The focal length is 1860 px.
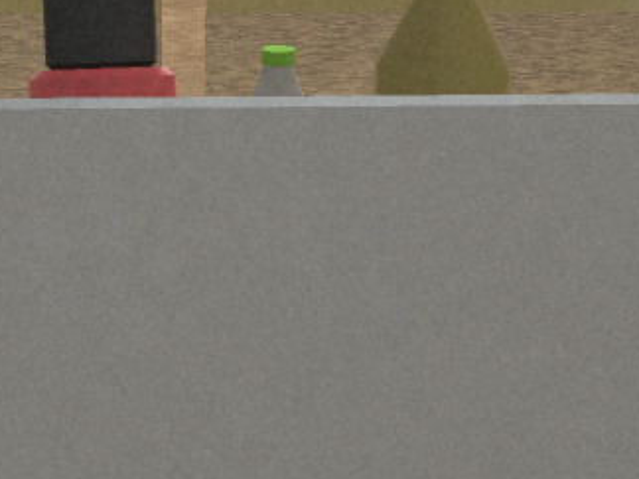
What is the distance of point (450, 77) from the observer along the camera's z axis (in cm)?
118.9

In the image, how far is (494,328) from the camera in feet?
2.840

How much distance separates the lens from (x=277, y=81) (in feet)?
5.419

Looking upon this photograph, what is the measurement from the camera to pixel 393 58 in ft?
3.961

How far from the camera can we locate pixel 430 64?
1191mm

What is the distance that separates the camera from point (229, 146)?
2.701 ft

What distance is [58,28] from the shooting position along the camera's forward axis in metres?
0.916

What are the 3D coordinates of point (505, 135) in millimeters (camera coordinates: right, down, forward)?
(83, -47, 837)

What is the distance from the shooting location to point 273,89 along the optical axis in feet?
5.419

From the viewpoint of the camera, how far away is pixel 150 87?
0.914m

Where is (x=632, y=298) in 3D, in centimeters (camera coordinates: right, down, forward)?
(14.5, 2.7, 86.9)

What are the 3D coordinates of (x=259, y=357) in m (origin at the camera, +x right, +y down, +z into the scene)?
(-0.028, 0.054, 0.856)
